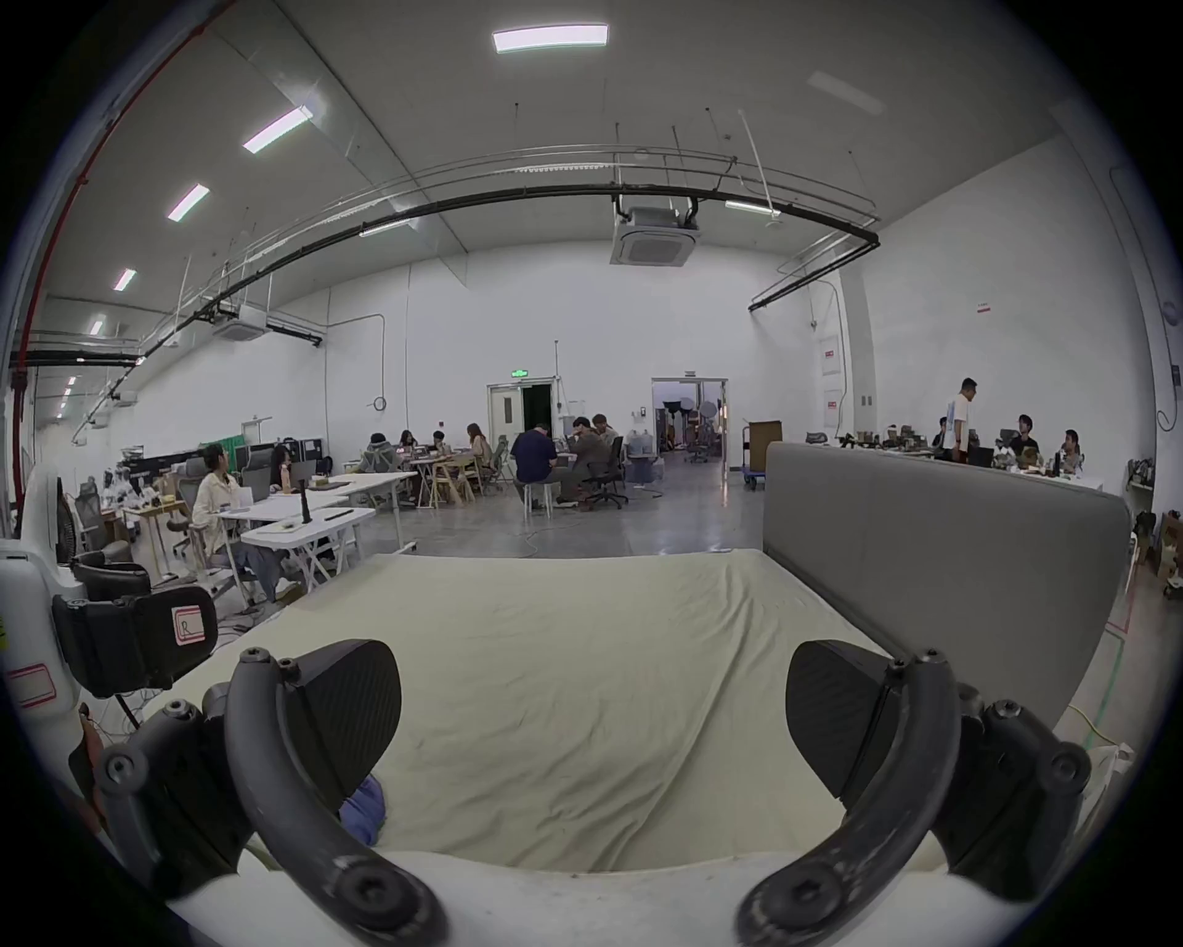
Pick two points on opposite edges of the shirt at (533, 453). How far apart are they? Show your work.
True size ≈ 62.5 cm
Edges: (528, 430), (540, 481)
Apparent size = √((540 - 528)² + (481 - 430)²) = 52 px
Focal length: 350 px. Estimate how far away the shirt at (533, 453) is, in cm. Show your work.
Distance from the camera = focal length × true size / apparent size = 350 × 62.5 / 52 = 420.7 cm
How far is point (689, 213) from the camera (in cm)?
317.2
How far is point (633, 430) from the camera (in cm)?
732.8
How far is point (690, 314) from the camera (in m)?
6.989
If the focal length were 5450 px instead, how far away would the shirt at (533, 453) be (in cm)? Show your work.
Distance from the camera = focal length × true size / apparent size = 5450 × 62.5 / 52 = 6550.5 cm
